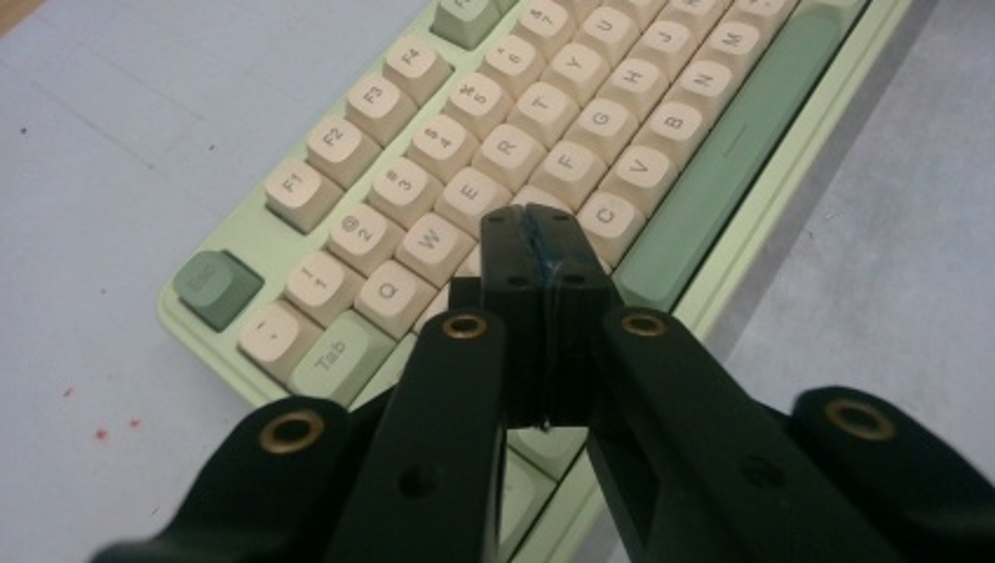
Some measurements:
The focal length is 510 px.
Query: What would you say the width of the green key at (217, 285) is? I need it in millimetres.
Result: 20 millimetres.
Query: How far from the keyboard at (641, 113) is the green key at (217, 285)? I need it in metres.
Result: 0.136 metres.
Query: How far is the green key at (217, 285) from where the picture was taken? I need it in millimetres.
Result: 144 millimetres.
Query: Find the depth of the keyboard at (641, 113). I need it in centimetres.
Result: 15.8 centimetres.
